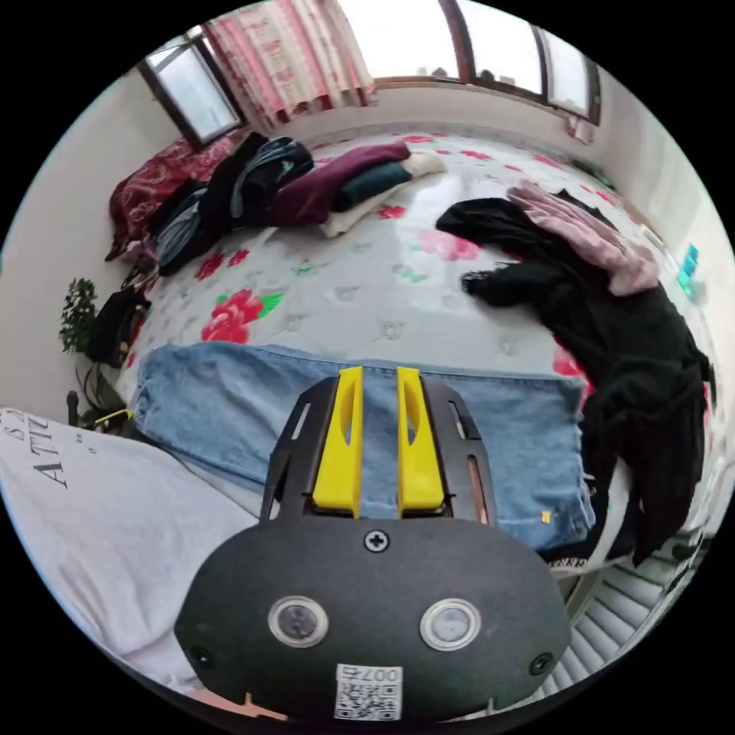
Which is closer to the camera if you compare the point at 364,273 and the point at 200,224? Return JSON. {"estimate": "point at 364,273"}
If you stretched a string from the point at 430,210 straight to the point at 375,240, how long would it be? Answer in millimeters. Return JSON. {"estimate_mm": 218}
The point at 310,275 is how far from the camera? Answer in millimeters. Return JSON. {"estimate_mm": 499}
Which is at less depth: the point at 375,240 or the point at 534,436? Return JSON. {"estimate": "point at 534,436"}
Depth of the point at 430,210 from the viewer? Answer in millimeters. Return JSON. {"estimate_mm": 518}
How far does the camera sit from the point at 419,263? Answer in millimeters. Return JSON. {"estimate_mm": 450}
